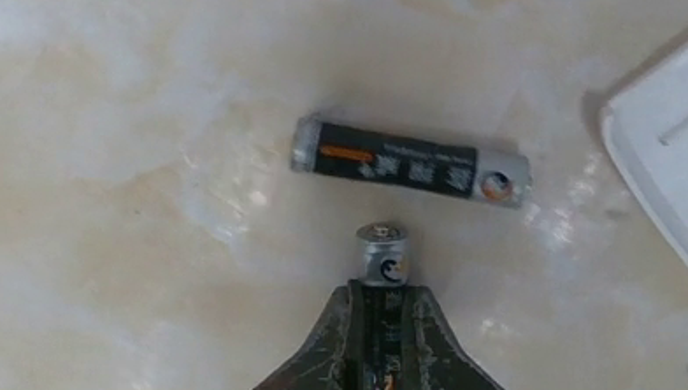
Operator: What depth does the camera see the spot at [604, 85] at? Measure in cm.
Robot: 13.4 centimeters.
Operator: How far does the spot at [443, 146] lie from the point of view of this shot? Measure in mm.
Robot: 135 millimeters.
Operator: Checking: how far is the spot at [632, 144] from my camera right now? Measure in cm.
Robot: 13.7 centimeters.
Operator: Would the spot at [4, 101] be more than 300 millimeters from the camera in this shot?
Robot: No.
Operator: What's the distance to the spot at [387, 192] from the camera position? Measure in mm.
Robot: 144 millimeters.
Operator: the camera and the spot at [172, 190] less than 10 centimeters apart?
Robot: No.
